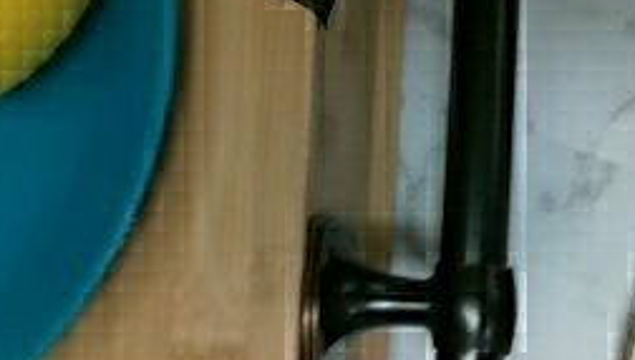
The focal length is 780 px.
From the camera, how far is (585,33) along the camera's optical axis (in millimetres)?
316

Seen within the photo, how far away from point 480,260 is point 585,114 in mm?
112

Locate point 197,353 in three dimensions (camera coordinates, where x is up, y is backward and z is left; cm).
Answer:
(-4.8, -21.7, 3.3)

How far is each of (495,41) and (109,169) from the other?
4.78 inches

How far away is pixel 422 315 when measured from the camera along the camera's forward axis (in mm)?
241

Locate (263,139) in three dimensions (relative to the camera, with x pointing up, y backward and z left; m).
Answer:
(0.011, -0.215, 0.015)

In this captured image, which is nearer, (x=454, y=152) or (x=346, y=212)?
(x=454, y=152)

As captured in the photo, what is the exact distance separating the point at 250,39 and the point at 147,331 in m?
0.087

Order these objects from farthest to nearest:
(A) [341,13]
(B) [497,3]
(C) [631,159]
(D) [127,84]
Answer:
(C) [631,159], (A) [341,13], (B) [497,3], (D) [127,84]

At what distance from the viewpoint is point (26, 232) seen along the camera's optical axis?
0.744 feet

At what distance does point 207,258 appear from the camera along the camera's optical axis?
0.714ft

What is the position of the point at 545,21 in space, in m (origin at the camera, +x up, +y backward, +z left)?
(0.067, -0.322, -0.096)

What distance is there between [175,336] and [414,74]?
0.168 metres

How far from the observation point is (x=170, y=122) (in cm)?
22.3

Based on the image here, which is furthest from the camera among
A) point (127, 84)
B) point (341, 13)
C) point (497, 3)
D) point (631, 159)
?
point (631, 159)

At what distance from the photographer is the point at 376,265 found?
0.317 meters

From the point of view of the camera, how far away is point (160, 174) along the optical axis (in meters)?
0.223

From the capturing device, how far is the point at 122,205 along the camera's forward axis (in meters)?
0.203

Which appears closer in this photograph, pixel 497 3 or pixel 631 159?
pixel 497 3

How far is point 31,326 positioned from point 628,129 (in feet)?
0.759

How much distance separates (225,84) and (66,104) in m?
0.046

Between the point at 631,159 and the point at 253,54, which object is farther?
the point at 631,159

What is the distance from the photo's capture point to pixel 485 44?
0.241 meters
